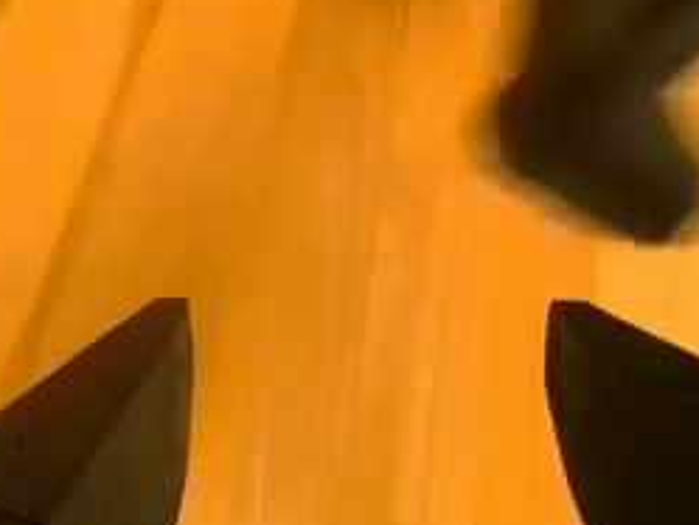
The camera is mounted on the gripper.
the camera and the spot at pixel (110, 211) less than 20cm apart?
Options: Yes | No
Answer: No
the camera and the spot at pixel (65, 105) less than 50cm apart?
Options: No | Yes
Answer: Yes
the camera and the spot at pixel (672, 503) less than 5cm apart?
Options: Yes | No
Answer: No
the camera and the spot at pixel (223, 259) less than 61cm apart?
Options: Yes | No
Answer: Yes
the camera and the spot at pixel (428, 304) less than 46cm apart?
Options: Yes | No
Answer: Yes
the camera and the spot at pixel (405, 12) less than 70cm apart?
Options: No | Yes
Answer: Yes
